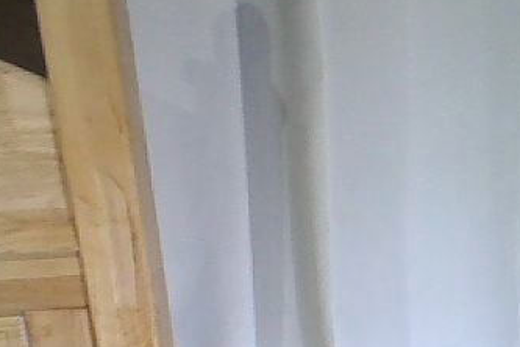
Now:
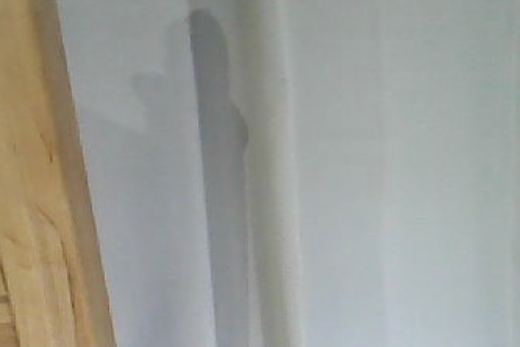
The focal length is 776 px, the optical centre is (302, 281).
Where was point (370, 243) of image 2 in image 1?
[395, 212]
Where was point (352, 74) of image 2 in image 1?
[380, 60]
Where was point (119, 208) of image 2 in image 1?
[170, 180]
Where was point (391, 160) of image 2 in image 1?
[414, 138]
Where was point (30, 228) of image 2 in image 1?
[100, 191]
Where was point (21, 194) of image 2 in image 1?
[93, 161]
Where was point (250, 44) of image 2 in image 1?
[291, 33]
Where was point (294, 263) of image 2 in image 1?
[327, 228]
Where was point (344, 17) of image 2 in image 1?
[374, 10]
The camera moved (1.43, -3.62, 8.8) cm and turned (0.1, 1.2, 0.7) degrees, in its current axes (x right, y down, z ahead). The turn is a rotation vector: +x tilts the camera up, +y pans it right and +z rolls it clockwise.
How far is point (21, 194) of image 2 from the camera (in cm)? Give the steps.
In image 1: (93, 161)
Lens distortion: small
Without the rotation = (93, 161) rotated by (-0.1, -1.2, -0.7) degrees = (74, 164)
Disparity in x = 74 - 21 = 53 px
Pixels from centre = 74 - 302 = -228 px
Depth = (focal length * move right - pixels from centre * move ahead) / disparity = (776 * 1.43 - (-228) * 8.8) / 53 = (1109.68 - (-2006.4)) / 53 = 3116.08 / 53 = 58.8 cm
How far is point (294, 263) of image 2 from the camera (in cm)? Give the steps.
In image 1: (327, 228)
Lens distortion: small
Without the rotation = (327, 228) rotated by (-0.1, -1.2, -0.7) degrees = (310, 229)
Disparity in y = 229 - 263 = -34 px
Pixels from centre = 229 - 281 = -52 px
Depth = (focal length * move down - pixels from centre * move ahead) / disparity = (776 * (-3.62) - (-52) * 8.8) / (-34) = (-2809.12 - (-457.6)) / (-34) = -2351.52 / (-34) = 69.2 cm
